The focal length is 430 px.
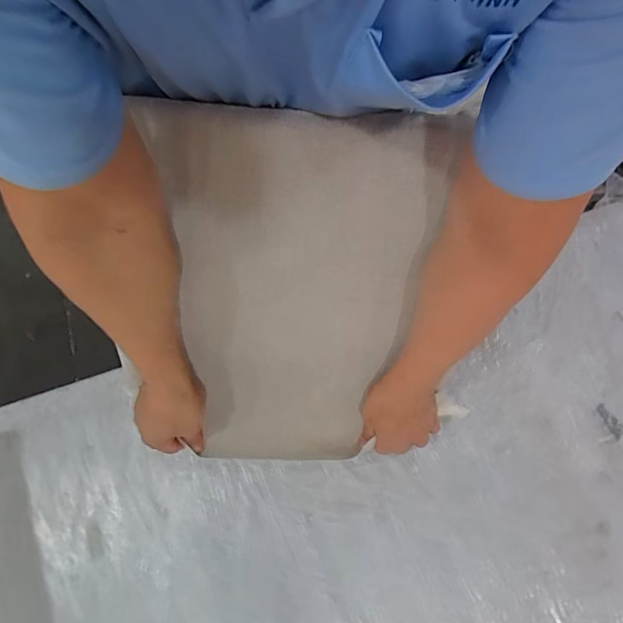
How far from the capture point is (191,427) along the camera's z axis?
52.9 cm

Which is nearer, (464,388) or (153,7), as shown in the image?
(153,7)

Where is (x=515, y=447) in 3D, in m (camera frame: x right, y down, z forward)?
(0.297, 0.198, 0.623)

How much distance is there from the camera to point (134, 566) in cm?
55.9

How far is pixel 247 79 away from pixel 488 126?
167 mm

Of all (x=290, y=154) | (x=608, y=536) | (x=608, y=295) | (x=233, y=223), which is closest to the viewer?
(x=290, y=154)

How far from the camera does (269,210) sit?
412 millimetres

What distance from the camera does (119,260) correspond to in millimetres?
339

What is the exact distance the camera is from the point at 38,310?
132.0 cm

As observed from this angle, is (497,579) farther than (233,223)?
Yes

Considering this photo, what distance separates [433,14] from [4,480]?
72.7 cm

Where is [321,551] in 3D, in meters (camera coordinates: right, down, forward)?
(0.014, 0.323, 0.574)

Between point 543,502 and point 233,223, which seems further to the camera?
point 543,502

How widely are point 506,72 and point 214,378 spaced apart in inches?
17.75

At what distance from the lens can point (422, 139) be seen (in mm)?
370

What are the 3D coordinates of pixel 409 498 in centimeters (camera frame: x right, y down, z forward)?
(13.8, 26.3, 60.0)

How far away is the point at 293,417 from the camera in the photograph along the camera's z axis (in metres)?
0.582

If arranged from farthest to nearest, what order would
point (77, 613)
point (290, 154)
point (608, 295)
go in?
1. point (608, 295)
2. point (77, 613)
3. point (290, 154)

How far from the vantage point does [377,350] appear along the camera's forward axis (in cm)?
52.5

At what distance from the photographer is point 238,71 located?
0.940 ft

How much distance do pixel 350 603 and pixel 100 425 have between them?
0.420 metres

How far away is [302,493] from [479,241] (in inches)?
17.03

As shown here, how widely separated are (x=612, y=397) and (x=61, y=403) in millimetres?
824
